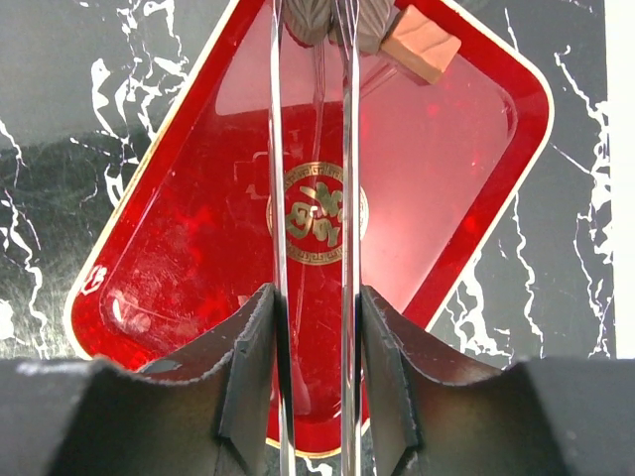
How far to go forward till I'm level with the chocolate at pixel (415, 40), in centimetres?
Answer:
11.4 centimetres from the fingertips.
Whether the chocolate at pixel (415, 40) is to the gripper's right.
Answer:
Yes
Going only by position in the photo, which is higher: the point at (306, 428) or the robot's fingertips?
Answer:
The robot's fingertips are higher in the photo.
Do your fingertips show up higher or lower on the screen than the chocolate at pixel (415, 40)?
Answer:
The fingertips are lower in the 2D image.
